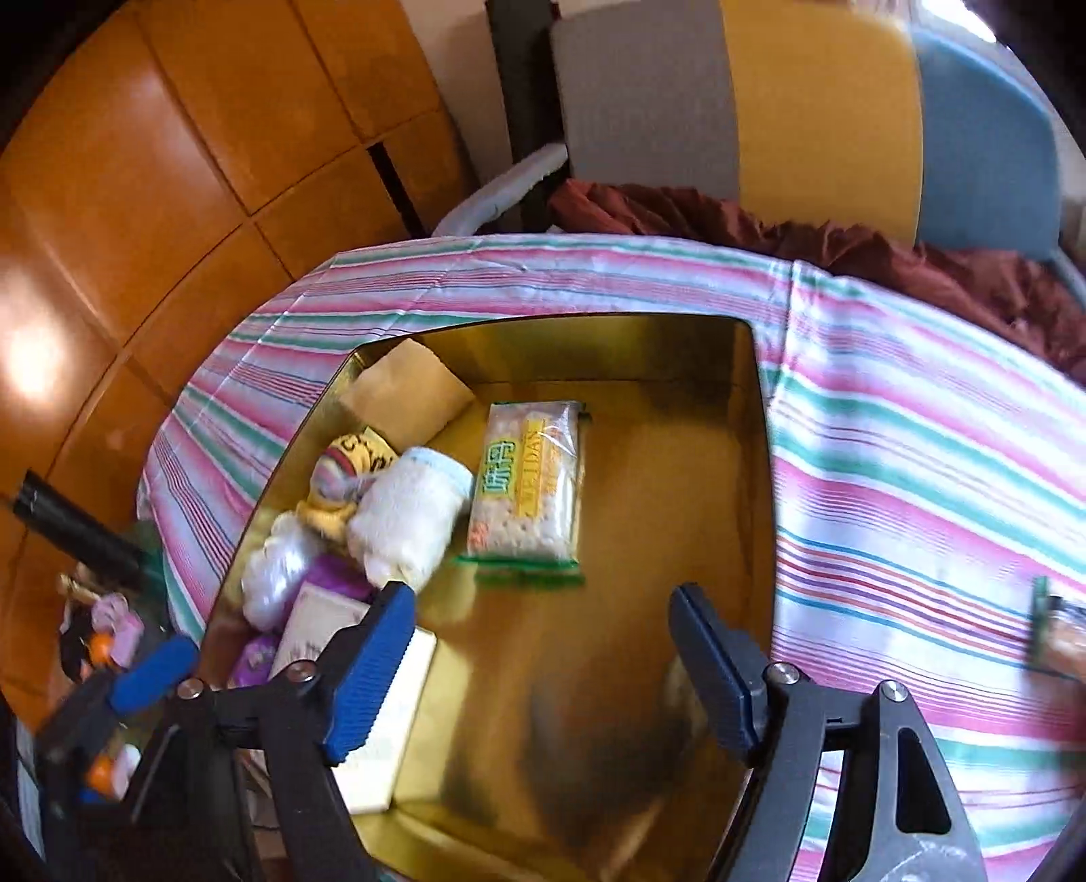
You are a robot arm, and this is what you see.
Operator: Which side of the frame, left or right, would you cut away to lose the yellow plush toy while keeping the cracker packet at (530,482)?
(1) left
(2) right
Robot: (1)
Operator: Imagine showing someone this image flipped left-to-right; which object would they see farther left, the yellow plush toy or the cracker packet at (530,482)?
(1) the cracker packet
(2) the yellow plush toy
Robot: (1)
